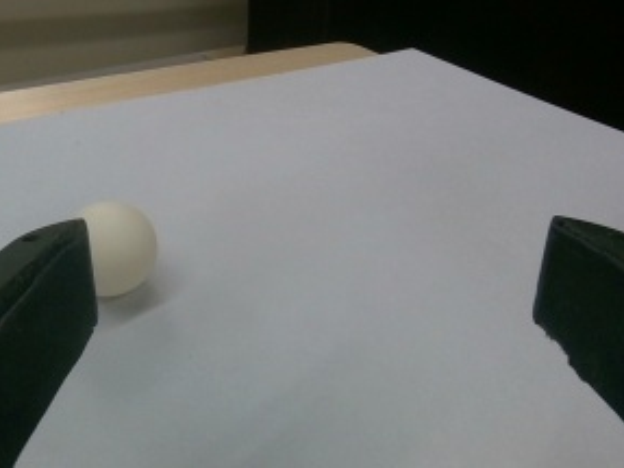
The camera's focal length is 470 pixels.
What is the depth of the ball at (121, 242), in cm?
19.8
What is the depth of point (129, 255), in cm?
18.9
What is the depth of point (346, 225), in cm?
26.3
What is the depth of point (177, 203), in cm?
26.3
